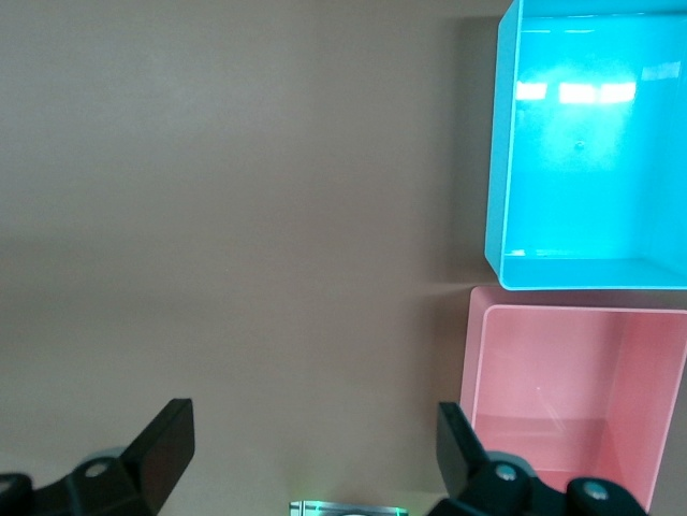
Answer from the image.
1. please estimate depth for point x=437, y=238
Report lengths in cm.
56.6 centimetres.
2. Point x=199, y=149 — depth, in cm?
55.2 centimetres.
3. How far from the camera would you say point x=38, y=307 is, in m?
0.621 metres.
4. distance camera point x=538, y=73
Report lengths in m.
0.511 metres.
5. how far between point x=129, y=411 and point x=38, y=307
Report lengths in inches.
8.3 inches.
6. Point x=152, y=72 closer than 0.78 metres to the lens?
Yes.
